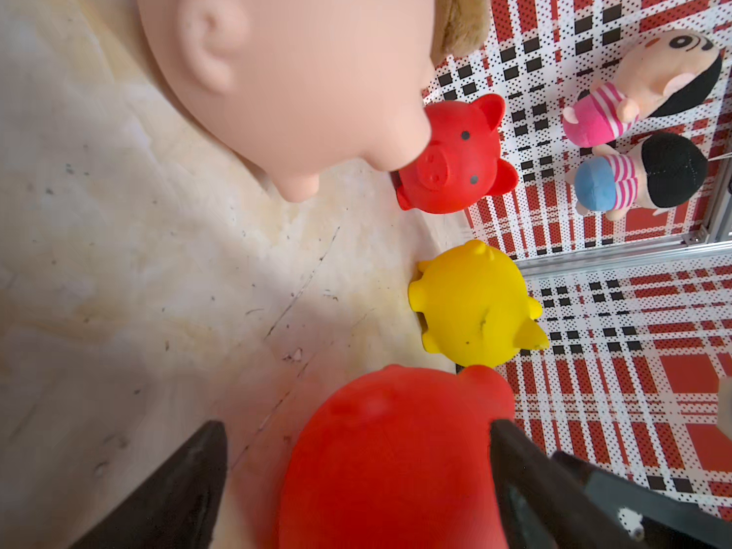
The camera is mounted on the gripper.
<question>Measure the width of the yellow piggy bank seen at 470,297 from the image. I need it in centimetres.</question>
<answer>9.6 cm</answer>
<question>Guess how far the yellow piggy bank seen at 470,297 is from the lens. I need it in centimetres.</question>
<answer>29.5 cm</answer>
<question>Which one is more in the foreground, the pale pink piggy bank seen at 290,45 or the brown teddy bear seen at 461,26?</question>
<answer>the pale pink piggy bank</answer>
